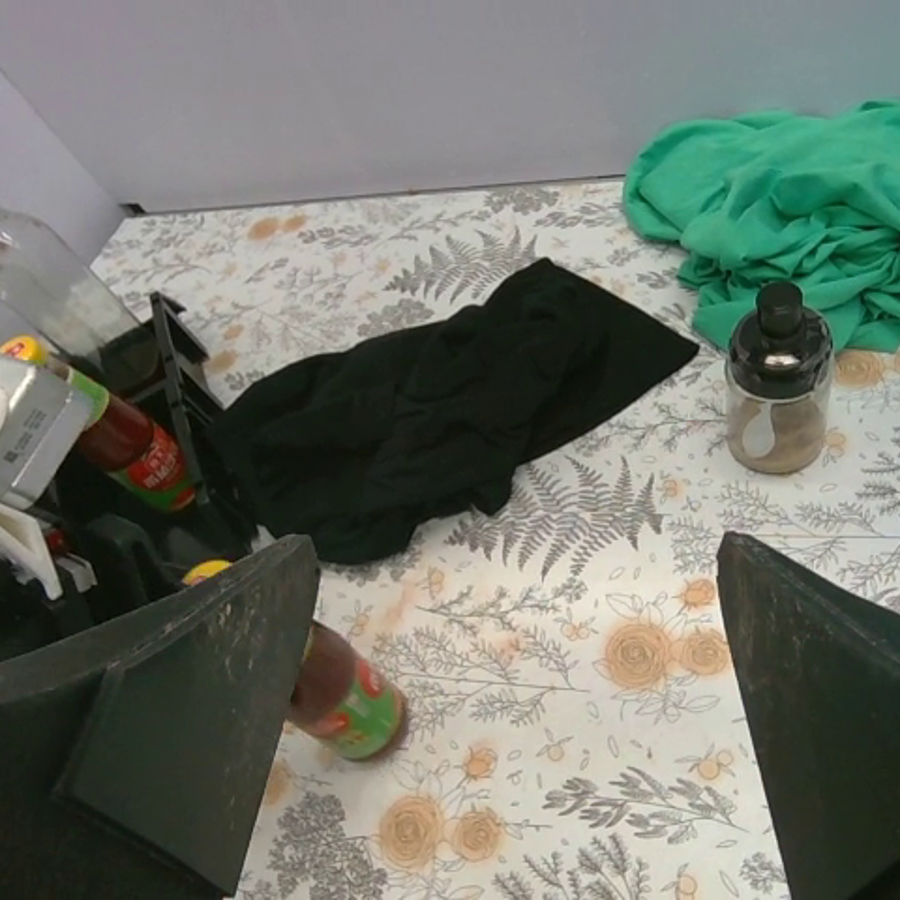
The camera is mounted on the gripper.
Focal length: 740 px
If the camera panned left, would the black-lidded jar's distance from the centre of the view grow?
Yes.
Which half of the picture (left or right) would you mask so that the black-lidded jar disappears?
Right.
